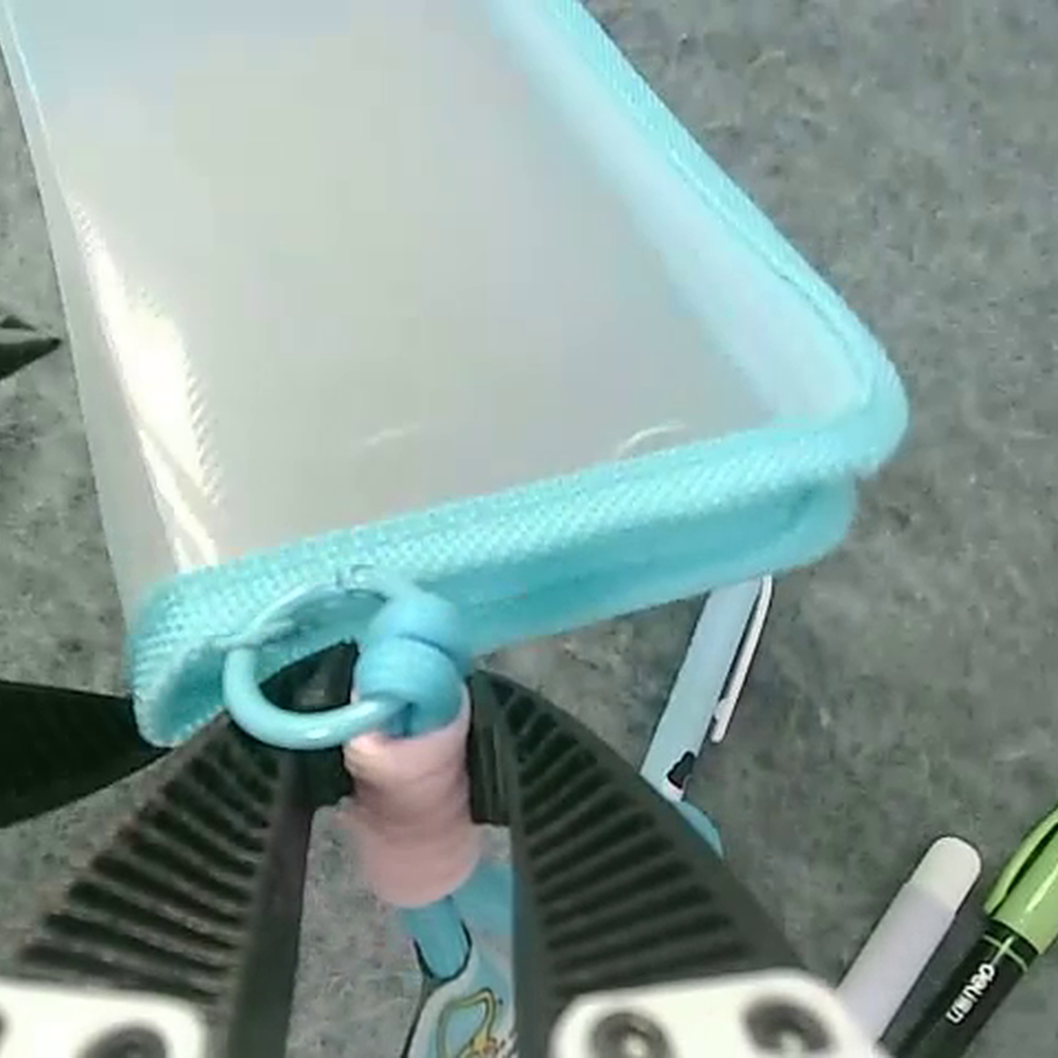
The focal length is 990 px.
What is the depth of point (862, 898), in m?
0.23
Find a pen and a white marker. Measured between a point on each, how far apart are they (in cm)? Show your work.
Pen: pixel (715, 673), depth: about 23.2 cm
White marker: pixel (913, 913), depth: about 22.8 cm
Difference across the image: about 7.0 cm
Depth difference = 23.2 - 22.8 = 0.4 cm
Total distance = sqrt(difference across the image^2 + depth difference^2) = sqrt(7.0^2 + 0.4^2) = 7.0 cm
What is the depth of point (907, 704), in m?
0.24
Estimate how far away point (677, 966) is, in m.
0.08
